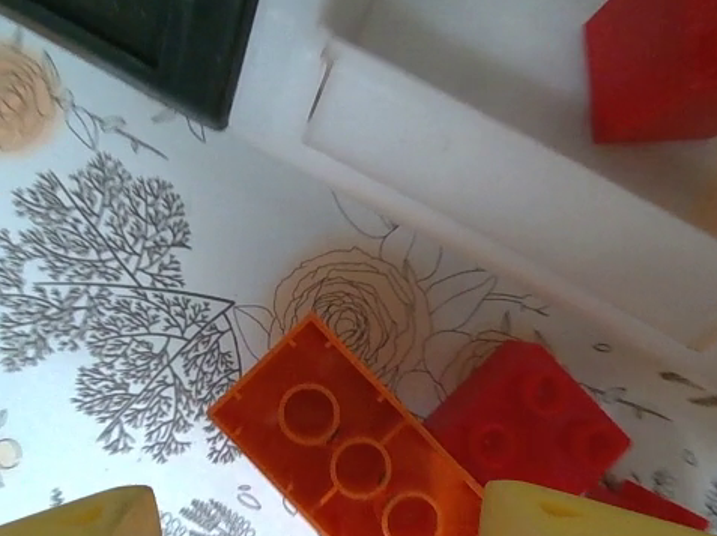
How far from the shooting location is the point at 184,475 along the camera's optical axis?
0.141m

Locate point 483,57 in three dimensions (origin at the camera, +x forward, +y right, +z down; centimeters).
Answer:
(15.7, 3.2, -5.5)

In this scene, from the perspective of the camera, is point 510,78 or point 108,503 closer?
point 108,503

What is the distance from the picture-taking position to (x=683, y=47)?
12.1cm

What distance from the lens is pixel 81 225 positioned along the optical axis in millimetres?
144

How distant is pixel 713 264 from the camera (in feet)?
0.374

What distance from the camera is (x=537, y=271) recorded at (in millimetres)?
120

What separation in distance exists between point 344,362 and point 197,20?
0.074 meters

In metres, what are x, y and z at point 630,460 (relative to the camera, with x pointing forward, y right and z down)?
(0.153, 0.069, 0.049)

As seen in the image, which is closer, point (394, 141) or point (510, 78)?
point (394, 141)

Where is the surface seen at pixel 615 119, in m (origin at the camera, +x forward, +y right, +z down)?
(0.146, 0.061, -0.036)

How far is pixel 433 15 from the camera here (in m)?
0.157

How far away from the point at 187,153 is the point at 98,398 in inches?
2.58

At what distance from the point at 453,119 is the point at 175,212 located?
7.5cm

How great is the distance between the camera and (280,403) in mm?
124

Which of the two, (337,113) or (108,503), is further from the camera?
(337,113)

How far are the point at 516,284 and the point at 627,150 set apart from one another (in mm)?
46

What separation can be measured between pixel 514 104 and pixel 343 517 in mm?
110

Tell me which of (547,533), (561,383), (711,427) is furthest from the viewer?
(711,427)

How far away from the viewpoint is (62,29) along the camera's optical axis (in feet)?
0.383

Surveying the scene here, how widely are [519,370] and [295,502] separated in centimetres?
5.7

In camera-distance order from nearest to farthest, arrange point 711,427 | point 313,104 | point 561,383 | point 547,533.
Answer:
point 547,533 < point 313,104 < point 561,383 < point 711,427

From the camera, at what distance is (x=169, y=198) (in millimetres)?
146
